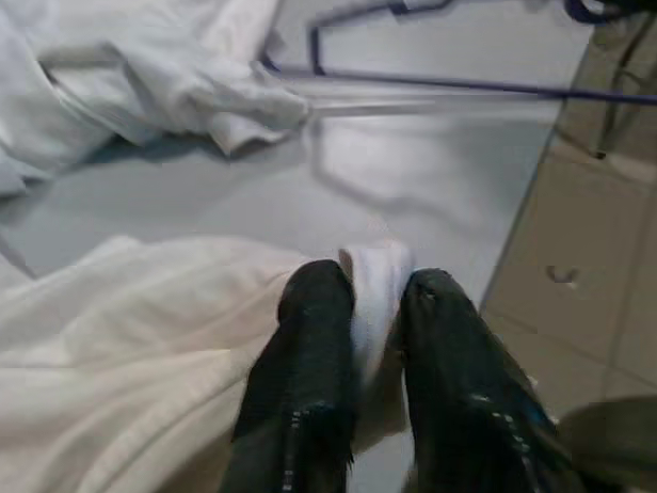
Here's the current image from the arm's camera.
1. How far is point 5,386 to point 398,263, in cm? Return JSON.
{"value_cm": 14.8}
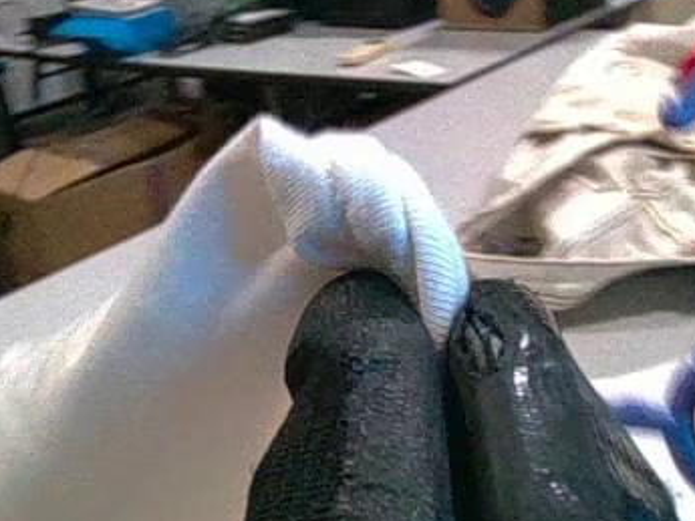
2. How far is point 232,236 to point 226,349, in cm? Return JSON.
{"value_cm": 1.7}
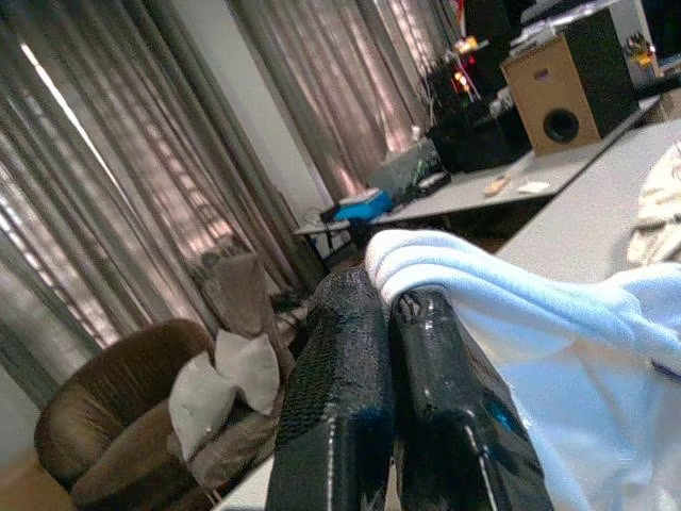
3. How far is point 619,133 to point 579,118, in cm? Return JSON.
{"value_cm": 11.1}
